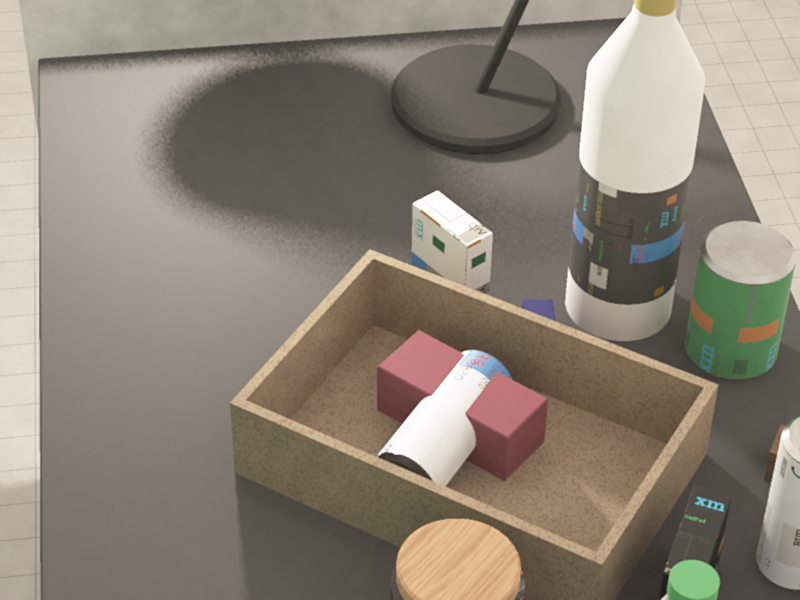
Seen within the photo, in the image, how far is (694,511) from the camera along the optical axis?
1333mm

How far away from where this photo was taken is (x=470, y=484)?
1.440 m

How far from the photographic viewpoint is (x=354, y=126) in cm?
177.3

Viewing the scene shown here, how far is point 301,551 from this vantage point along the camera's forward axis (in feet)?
4.572

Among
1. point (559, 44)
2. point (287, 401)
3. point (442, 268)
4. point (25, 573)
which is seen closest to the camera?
point (287, 401)

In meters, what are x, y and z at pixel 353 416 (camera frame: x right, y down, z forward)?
(-0.036, 0.091, 1.492)

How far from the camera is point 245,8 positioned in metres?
1.841

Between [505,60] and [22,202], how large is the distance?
1.025 meters

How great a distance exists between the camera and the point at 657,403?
1453mm

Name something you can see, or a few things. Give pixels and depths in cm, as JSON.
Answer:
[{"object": "can", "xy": [739, 299], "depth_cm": 147.0}, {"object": "box", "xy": [699, 531], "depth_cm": 131.9}]

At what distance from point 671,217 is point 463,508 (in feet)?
1.013

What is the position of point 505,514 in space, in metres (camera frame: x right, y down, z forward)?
(0.073, 0.148, 1.323)

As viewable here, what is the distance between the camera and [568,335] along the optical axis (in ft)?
4.787

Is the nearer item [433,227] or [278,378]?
[278,378]

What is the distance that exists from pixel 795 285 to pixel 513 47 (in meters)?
0.809

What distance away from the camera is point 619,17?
1.910 m

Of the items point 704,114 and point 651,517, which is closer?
point 651,517

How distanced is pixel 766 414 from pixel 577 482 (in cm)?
17.2
